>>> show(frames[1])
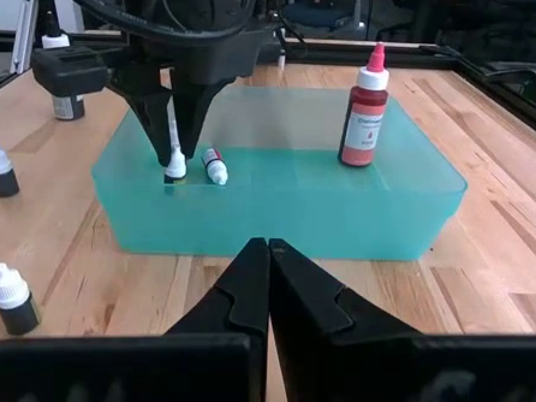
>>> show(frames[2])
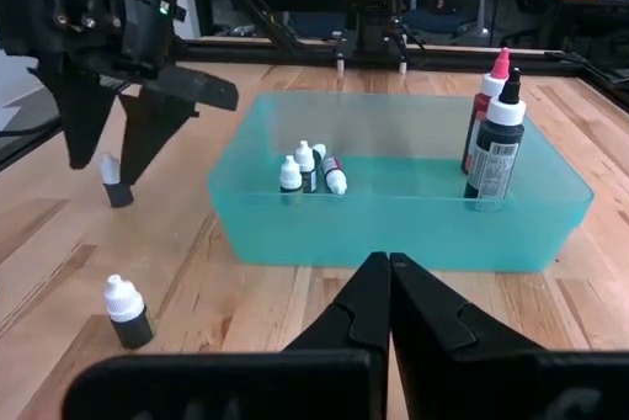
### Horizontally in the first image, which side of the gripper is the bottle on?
right

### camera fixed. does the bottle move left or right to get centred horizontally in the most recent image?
left

